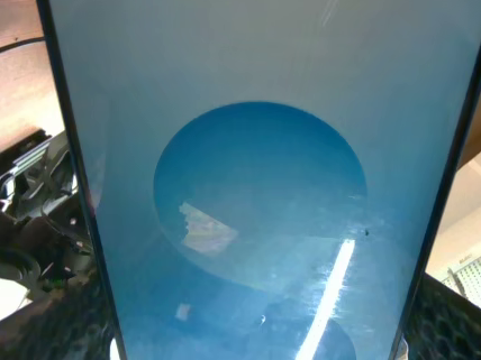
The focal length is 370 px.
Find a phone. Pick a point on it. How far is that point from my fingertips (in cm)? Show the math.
Where the fingertips would meet: pixel (265, 288), depth ≈ 9.5 cm
Phone: pixel (269, 75), depth ≈ 6.8 cm
Ahead = object depth - fingertip depth = 6.8 - 9.5 = -2.7 cm
Right of the fingertips ≈ 0.1 cm
Down from the fingertips ≈ -4.9 cm
Straight-line distance = sqrt(ahead^2 + right^2 + down^2) = sqrt((-2.7)^2 + 0.1^2 + (-4.9)^2) = 5.6 cm
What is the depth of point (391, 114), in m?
0.07
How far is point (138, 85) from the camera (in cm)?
6.8
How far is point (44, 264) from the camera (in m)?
0.47
